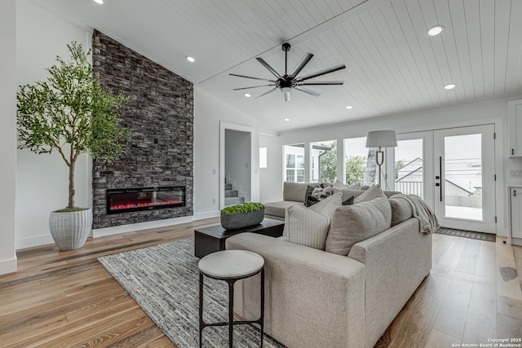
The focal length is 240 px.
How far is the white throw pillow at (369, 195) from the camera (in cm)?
234.6
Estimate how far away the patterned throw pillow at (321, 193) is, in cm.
389.1
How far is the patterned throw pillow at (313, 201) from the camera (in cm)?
391.4
